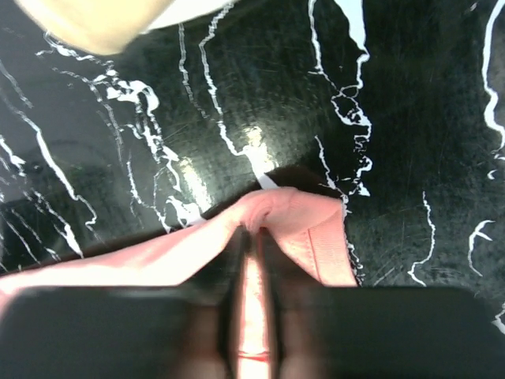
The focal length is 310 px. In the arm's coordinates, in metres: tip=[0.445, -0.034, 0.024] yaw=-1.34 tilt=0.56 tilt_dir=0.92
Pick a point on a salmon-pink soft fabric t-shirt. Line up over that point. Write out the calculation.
Salmon-pink soft fabric t-shirt: at (304, 221)
Spot straight below the gripper: (252, 233)
Gap right in the picture ~ 0.023 m
Gap up in the picture ~ 0.008 m
Picture right, in the arm's axes = (cos(yaw), sin(yaw)) = (cos(-1.34), sin(-1.34)) = (0.229, -0.973)
Picture up, in the arm's axes = (-sin(yaw), cos(yaw)) = (0.973, 0.229)
Move = gap right * picture right + gap up * picture up = 0.023 * (0.229, -0.973) + 0.008 * (0.973, 0.229) = (0.013, -0.021) m
New position = tip + move = (0.445, -0.034) + (0.013, -0.021) = (0.458, -0.055) m
Length of the move = sqrt(0.013**2 + (-0.021)**2) = 0.025 m
Lined up before moving (within 0.02 m)? 0.025 >= 0.02, so no
